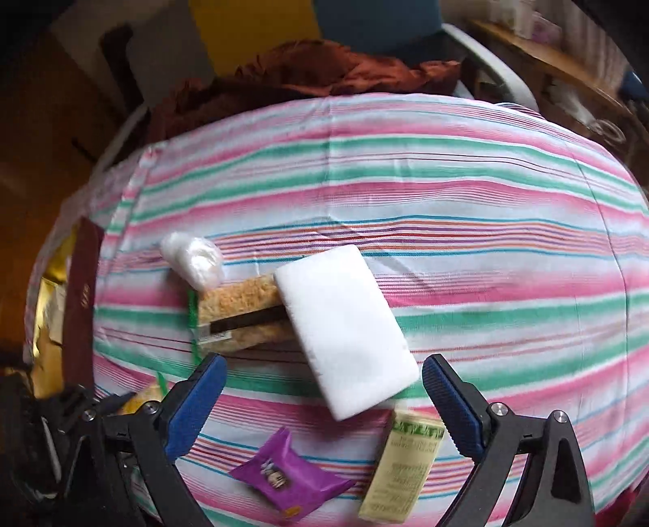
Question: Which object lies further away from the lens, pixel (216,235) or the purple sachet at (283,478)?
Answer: Pixel (216,235)

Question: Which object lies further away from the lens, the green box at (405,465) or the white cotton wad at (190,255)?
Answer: The white cotton wad

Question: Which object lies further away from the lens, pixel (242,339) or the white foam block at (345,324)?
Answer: Pixel (242,339)

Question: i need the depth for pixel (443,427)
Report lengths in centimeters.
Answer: 10.9 cm

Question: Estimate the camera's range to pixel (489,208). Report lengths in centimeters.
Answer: 17.6 cm

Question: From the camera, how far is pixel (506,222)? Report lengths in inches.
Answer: 6.6 in

